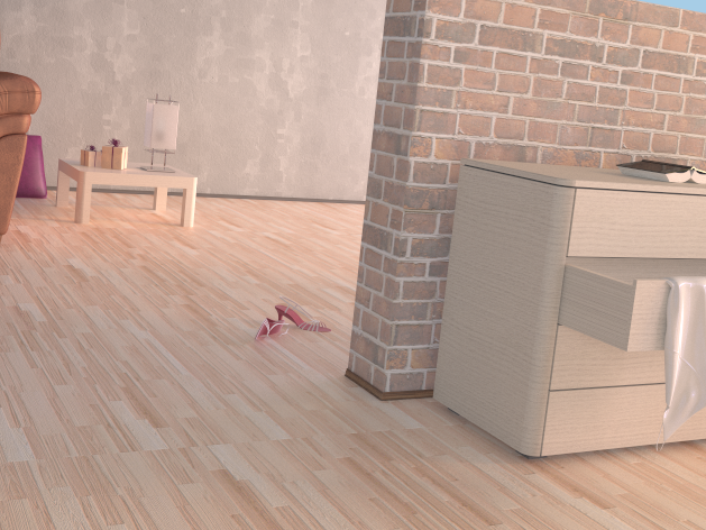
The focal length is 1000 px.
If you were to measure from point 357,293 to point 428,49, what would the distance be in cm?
66

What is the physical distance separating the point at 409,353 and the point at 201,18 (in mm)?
3807

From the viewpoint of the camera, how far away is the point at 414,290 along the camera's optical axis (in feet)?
8.00

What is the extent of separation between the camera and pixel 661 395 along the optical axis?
2.25 m

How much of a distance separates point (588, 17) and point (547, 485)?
120cm

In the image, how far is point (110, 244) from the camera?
13.6 feet

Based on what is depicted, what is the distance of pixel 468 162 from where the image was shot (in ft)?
7.60

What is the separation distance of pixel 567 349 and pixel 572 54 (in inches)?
32.8

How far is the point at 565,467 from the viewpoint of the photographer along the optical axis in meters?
2.12

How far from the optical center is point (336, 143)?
6292mm

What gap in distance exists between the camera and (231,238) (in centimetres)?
459

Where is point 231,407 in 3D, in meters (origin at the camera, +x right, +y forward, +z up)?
(-0.27, 2.31, -0.32)

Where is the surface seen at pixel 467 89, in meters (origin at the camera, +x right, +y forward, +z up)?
(0.28, 2.39, 0.43)

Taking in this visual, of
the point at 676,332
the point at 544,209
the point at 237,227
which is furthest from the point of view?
the point at 237,227

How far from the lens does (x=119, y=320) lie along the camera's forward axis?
2963 millimetres

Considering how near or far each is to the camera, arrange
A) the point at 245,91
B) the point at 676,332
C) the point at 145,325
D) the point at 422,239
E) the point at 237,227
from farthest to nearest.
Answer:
the point at 245,91 → the point at 237,227 → the point at 145,325 → the point at 422,239 → the point at 676,332

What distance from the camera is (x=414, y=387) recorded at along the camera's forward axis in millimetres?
2497

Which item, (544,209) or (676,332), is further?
(544,209)

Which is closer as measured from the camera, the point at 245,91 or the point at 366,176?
the point at 245,91

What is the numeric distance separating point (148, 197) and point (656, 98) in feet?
12.0

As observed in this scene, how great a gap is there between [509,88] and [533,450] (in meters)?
0.89

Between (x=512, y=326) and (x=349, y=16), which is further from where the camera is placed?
(x=349, y=16)

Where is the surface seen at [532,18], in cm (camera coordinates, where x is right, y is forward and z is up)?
(45, 243, 61)
